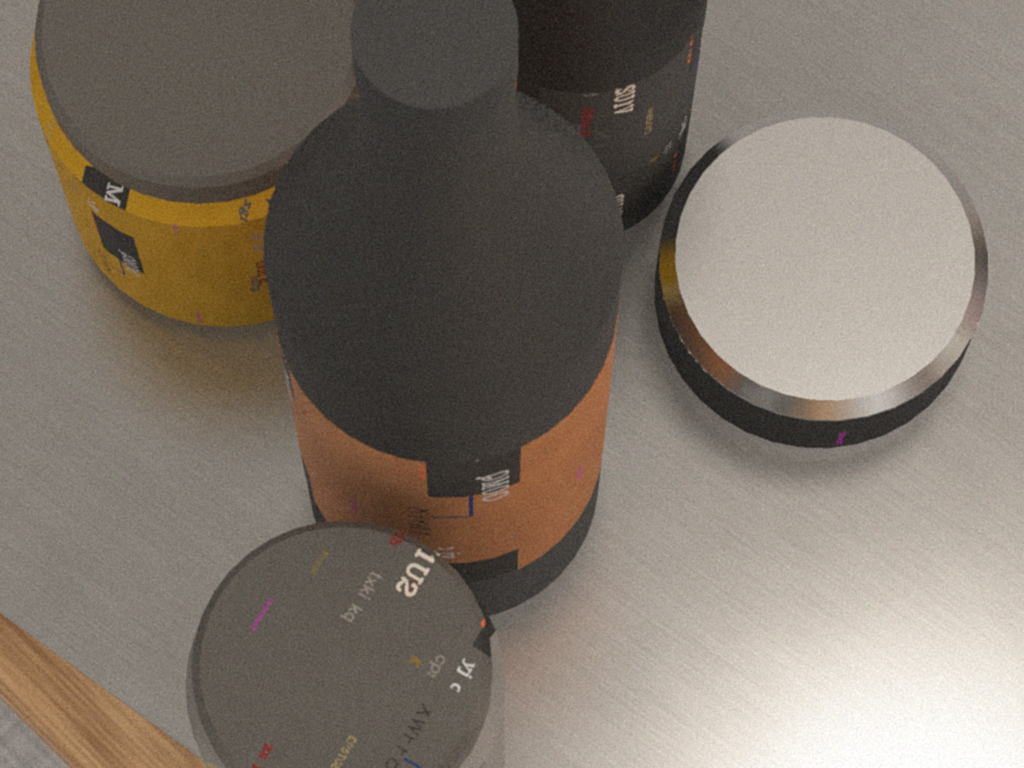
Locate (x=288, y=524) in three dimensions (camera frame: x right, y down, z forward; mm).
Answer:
(-58, 37, 898)

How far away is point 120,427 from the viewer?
905 millimetres

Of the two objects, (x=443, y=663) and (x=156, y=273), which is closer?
(x=443, y=663)

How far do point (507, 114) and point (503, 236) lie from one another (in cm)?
4.6

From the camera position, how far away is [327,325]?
705 millimetres

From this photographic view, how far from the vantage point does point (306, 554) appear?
2.469 ft

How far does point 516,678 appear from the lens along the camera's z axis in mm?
886

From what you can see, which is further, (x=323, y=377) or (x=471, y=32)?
(x=323, y=377)

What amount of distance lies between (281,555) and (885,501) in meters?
0.209

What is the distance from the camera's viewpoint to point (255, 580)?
751mm

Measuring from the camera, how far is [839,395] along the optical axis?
872mm

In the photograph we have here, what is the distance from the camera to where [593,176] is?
71.7 cm

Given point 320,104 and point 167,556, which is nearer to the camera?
point 320,104

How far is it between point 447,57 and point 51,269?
0.327 m

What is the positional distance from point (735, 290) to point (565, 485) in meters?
0.098

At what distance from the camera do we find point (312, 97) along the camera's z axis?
82.1cm

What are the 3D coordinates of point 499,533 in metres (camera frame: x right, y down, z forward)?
(-0.003, 0.035, 0.812)
